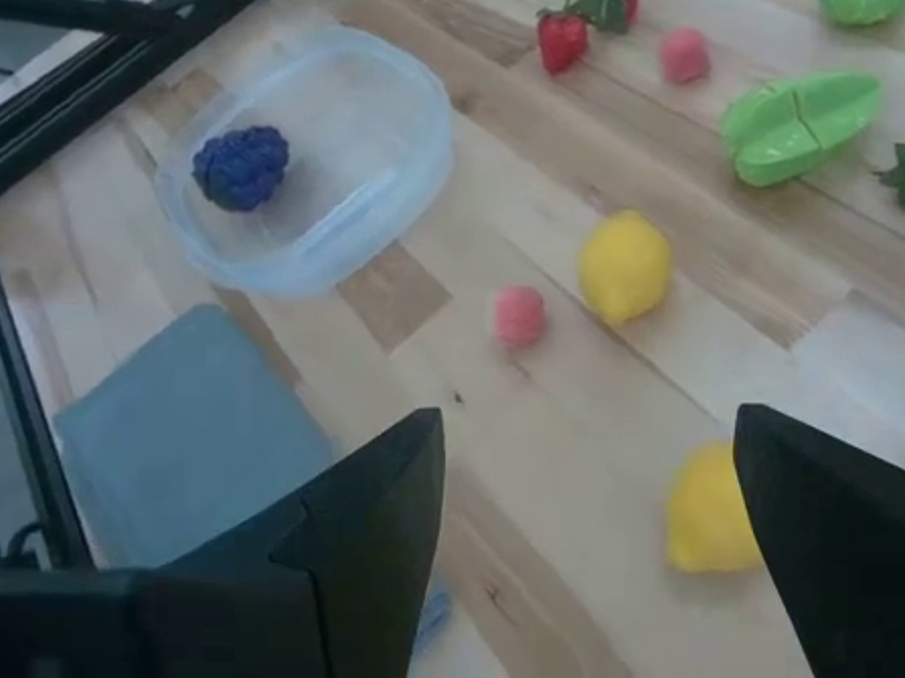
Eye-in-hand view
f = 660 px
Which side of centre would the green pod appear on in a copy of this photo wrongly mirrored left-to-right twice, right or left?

right

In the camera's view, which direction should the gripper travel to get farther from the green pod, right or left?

left

